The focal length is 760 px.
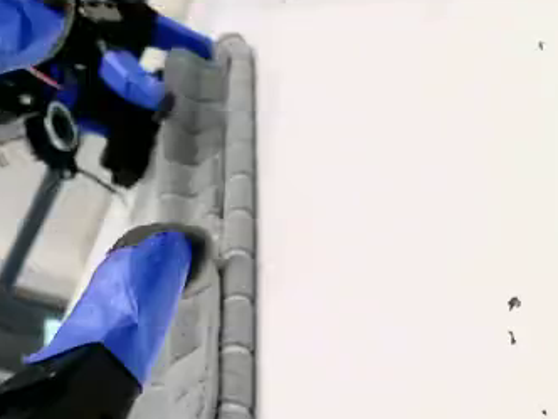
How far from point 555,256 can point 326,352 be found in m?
0.104

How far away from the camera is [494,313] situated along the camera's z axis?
0.691ft

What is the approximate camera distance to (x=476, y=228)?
0.750 feet

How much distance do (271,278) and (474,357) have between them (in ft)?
0.484

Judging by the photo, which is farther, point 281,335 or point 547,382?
point 281,335

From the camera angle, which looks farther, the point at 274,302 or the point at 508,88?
the point at 274,302

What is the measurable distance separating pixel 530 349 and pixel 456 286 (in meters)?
0.036

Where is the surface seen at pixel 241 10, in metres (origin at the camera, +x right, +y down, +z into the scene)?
(-0.028, -0.147, 0.555)

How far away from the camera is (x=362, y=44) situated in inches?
13.74

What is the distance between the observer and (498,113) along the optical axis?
0.787 feet

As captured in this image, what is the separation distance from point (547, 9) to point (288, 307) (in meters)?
0.154

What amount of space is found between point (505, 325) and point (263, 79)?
28.4 centimetres

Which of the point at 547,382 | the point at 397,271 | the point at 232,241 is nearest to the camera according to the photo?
the point at 547,382

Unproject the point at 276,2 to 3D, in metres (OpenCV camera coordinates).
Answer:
(-0.001, -0.134, 0.486)

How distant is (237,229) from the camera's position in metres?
0.385

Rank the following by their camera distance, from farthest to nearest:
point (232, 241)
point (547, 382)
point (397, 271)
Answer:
1. point (232, 241)
2. point (397, 271)
3. point (547, 382)

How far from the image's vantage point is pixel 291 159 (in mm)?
375

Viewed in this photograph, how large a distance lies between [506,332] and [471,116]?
0.256 feet

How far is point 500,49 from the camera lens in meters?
0.251

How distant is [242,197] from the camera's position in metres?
0.398

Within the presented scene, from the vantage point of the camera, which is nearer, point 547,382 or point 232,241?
point 547,382

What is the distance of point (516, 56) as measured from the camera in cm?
24.1

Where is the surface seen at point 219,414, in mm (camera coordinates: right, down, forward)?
(-24, 83, 315)
